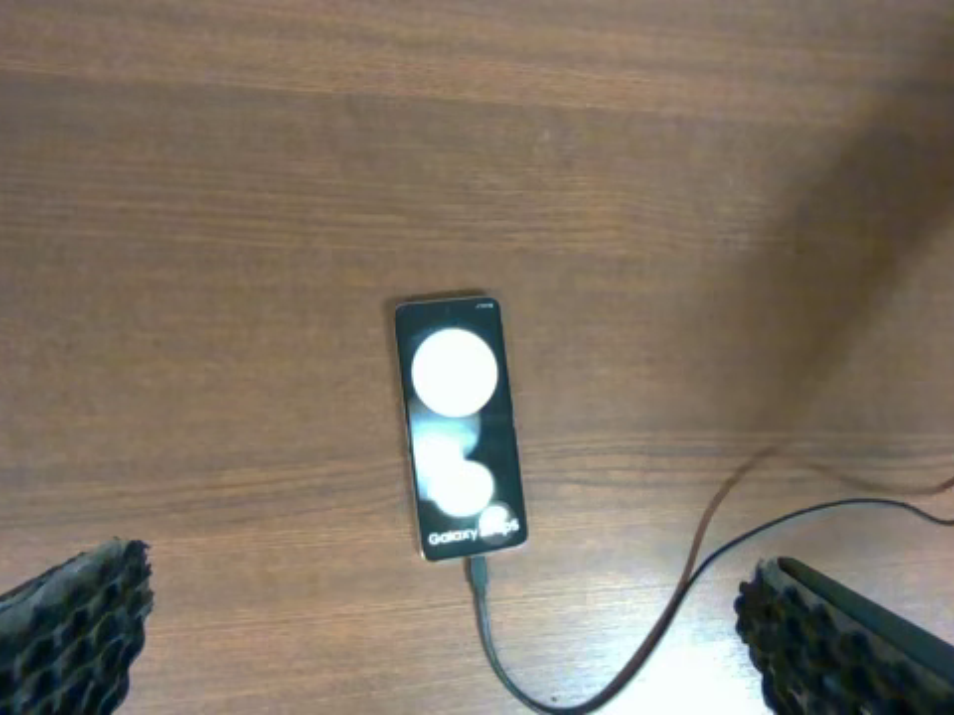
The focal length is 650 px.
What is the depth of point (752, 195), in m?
0.488
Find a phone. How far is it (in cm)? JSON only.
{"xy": [456, 390], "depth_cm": 41.9}
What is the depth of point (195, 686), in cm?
37.6
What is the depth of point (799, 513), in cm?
47.5
